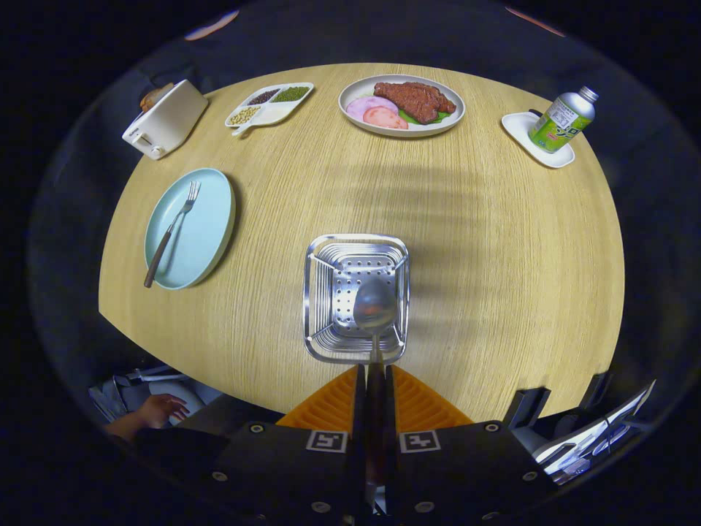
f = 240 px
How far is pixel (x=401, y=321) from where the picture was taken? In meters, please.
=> It's roughly 0.255 m from the lens.
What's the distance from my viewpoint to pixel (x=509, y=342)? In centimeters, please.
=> About 23.2 cm.
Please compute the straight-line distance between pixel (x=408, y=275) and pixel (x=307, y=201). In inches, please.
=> About 6.6 in, straight-line.
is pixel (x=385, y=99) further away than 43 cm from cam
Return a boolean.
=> false
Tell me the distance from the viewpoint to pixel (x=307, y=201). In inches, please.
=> Roughly 11.8 in.
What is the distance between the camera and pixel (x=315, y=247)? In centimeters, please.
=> About 28.5 cm.
